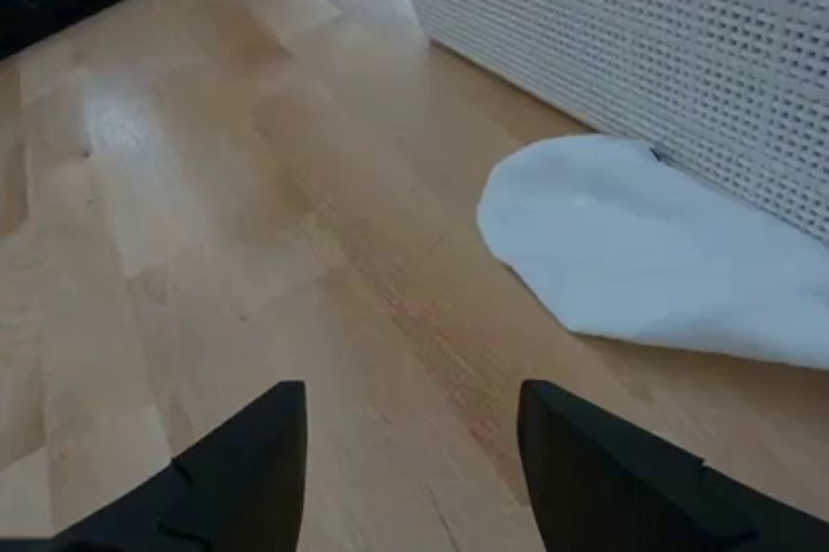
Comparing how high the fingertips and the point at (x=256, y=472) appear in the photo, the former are higher.
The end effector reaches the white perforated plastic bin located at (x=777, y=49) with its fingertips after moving 101 mm to the right, 56 mm up and 88 mm forward.
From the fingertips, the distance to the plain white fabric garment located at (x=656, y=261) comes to 124 mm.
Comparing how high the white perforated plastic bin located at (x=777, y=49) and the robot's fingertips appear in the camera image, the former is higher.
